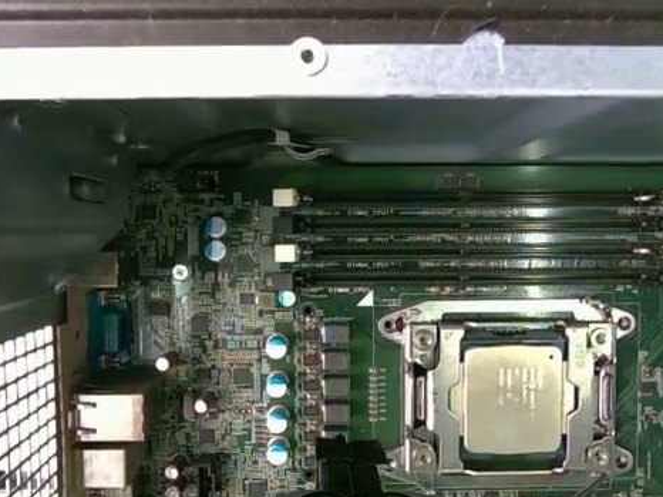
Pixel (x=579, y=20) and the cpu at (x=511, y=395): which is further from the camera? I'd go with the cpu at (x=511, y=395).
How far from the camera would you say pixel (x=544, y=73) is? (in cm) I'd say 7.4 centimeters.
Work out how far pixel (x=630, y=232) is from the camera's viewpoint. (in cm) Roughly 22.4 centimeters from the viewpoint.
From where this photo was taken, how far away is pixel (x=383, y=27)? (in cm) Pixel (x=383, y=27) sits about 7.3 centimeters away.
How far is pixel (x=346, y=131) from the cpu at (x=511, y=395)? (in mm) approx 122 millimeters
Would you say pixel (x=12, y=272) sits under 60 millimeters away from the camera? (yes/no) No.
